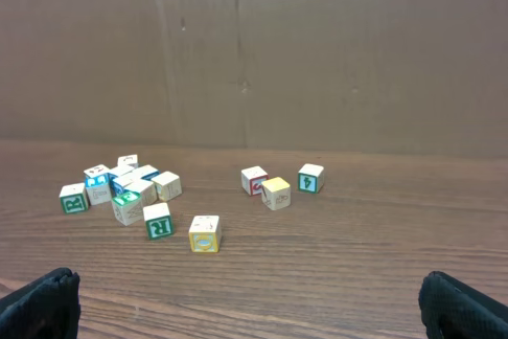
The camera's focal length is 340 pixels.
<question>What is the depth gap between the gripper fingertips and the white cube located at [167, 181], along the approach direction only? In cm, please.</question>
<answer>About 35.4 cm.</answer>
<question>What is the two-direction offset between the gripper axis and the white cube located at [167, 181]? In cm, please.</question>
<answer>13.1 cm to the left and 15.3 cm down.</answer>
